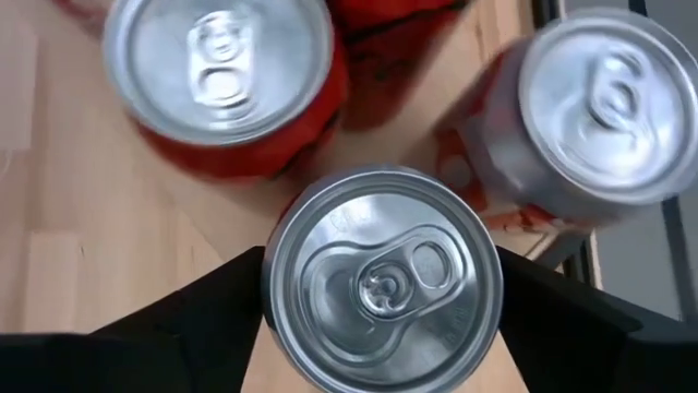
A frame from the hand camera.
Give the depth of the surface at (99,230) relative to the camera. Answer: 332 mm
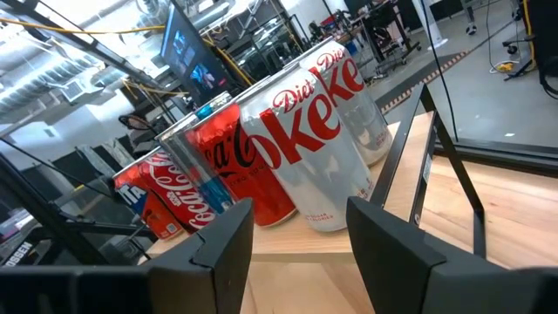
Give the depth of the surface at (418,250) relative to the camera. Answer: 65 mm
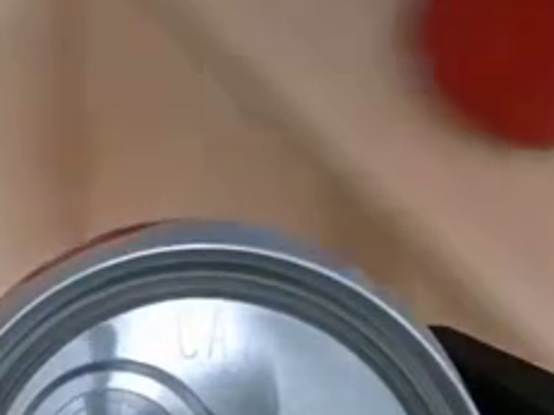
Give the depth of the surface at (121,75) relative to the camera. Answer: 370 mm
